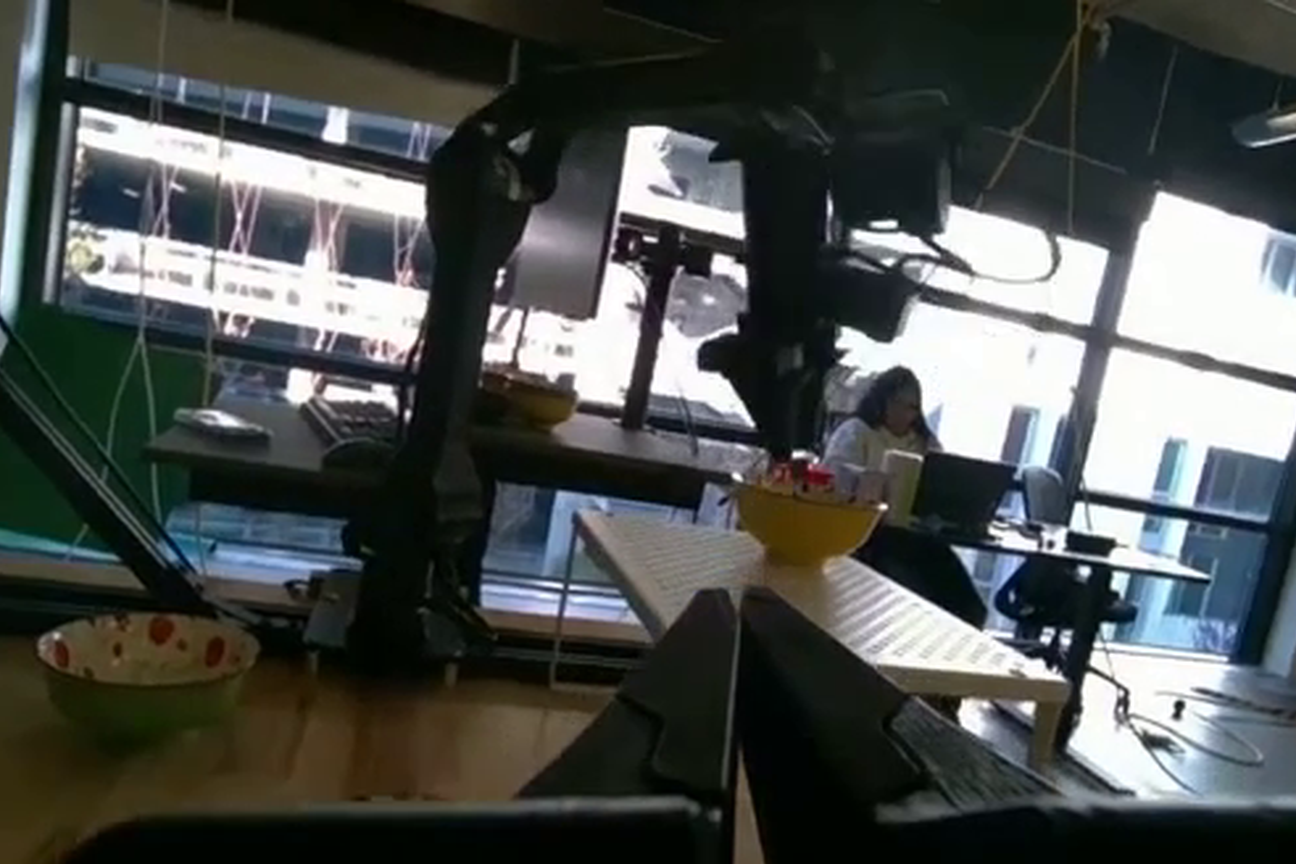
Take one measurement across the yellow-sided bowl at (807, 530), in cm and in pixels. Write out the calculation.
True size ≈ 9.3 cm
Edge pixels: (742, 520), (864, 538)
Size in pixels = √((864 - 742)² + (538 - 520)²) = 123 px
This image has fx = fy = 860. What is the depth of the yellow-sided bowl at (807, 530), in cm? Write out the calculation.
Distance = focal length × true size / size in pixels = 860 × 9.3 / 123 = 65.0 cm
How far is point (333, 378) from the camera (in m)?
3.248
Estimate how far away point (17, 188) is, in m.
2.767
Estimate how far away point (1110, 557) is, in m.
2.831
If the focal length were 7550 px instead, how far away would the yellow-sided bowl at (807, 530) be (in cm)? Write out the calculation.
Distance = focal length × true size / size in pixels = 7550 × 9.3 / 123 = 570.9 cm
